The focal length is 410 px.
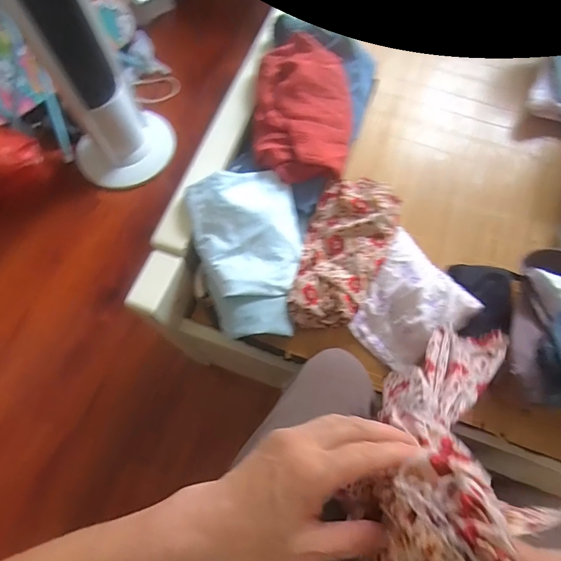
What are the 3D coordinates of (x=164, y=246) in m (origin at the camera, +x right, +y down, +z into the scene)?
(-0.182, -0.053, 0.638)

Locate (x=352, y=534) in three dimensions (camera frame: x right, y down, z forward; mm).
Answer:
(46, 161, 257)

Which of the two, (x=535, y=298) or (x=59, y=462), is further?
(x=59, y=462)

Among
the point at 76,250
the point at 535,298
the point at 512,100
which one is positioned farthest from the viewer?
the point at 76,250

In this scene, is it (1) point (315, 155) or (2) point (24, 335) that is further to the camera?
(2) point (24, 335)

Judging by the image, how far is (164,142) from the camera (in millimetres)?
1300

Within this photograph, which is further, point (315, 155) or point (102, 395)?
point (102, 395)

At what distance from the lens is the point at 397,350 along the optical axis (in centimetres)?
66.0

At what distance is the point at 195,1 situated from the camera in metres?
1.513

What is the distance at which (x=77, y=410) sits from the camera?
41.45 inches

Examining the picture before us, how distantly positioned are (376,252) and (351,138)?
239 mm

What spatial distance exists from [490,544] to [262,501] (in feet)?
0.417

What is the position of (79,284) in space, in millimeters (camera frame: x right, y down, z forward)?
(-563, 11, 1136)

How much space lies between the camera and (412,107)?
818 mm

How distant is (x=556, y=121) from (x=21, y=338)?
53.67 inches

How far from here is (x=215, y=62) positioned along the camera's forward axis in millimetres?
1519

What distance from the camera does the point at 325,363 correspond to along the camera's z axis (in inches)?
23.08

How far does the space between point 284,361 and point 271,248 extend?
0.181 metres

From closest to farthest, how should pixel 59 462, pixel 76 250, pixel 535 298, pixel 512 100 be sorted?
pixel 535 298
pixel 512 100
pixel 59 462
pixel 76 250

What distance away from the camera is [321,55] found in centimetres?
69.2

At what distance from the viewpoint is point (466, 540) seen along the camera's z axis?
19.9 cm

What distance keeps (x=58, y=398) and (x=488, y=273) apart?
105.2cm

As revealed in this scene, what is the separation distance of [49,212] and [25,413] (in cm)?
57.9
